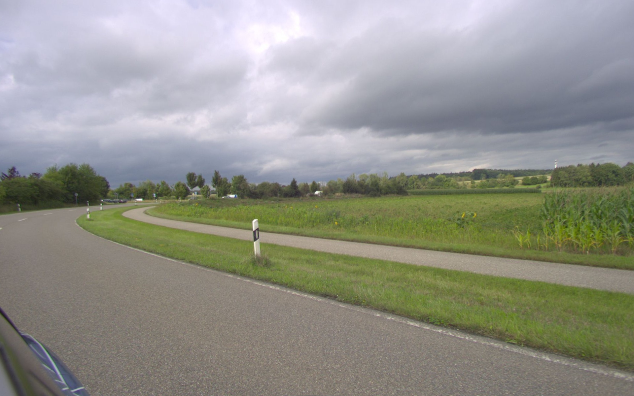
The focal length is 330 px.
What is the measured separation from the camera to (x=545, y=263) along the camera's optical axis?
319 inches

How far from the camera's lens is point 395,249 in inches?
421

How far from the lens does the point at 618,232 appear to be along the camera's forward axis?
826 cm

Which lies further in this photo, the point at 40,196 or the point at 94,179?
the point at 94,179

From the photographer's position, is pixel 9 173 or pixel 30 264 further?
pixel 9 173

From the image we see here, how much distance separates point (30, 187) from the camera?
54.6m

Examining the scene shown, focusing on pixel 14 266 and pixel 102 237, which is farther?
pixel 102 237

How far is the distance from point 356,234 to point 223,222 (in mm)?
11261

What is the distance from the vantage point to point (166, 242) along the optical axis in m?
13.7

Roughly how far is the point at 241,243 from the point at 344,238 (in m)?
4.05

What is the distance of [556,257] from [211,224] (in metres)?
18.9

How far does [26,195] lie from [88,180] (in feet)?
79.5

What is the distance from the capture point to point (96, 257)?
9.91m

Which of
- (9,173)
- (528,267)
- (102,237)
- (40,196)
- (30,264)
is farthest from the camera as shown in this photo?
(9,173)

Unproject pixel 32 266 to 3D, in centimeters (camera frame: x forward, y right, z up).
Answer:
(849, -720, -175)

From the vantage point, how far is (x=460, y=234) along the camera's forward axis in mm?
11099

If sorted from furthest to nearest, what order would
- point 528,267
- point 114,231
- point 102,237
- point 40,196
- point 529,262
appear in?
point 40,196, point 114,231, point 102,237, point 529,262, point 528,267

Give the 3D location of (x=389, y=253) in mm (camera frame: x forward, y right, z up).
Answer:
(9936, 2347, -1665)

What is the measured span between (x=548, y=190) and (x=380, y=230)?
20.7ft

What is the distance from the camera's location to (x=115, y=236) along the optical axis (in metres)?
15.8

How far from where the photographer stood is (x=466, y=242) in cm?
1082

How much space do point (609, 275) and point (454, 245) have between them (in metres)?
4.35

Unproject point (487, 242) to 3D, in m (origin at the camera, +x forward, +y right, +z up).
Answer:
(10.69, 5.71, -1.43)
